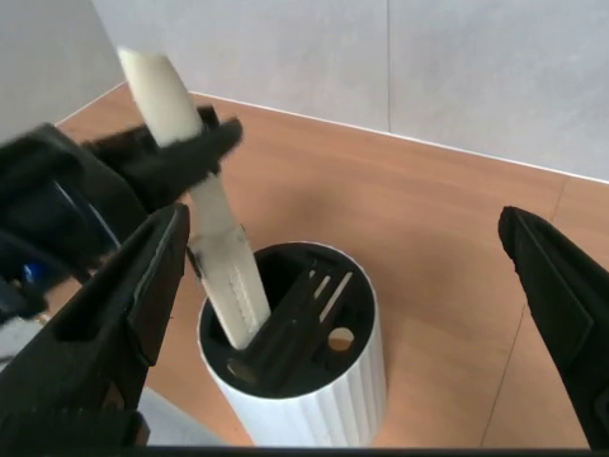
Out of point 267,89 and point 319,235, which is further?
point 267,89

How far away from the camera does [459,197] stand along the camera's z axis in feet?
2.308

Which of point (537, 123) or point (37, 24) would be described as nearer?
point (537, 123)

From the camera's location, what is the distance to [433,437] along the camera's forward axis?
17.97 inches

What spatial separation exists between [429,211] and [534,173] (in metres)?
0.194

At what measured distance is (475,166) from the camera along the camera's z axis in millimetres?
735

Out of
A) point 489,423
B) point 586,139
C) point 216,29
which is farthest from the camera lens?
point 216,29

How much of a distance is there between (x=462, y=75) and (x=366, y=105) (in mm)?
206

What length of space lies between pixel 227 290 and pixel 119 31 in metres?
1.028

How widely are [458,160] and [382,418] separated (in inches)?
19.36

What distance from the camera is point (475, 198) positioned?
0.695m

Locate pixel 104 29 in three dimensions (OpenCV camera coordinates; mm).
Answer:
(-517, -515, 1079)

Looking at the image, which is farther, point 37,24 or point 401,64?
point 37,24

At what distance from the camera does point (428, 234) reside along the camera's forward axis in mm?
658

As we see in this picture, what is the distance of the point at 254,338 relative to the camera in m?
0.328

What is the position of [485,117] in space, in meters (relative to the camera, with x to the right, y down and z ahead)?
(0.306, -0.188, 0.688)

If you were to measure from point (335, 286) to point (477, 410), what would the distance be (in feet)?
0.857

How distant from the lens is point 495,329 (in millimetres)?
531

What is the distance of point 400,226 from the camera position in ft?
2.230

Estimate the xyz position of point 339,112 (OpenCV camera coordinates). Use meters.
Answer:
(0.074, -0.243, 0.863)

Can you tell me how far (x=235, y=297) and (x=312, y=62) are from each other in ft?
2.059

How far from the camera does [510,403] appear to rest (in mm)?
467

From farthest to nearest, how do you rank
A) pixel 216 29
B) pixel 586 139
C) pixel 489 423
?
pixel 216 29
pixel 586 139
pixel 489 423
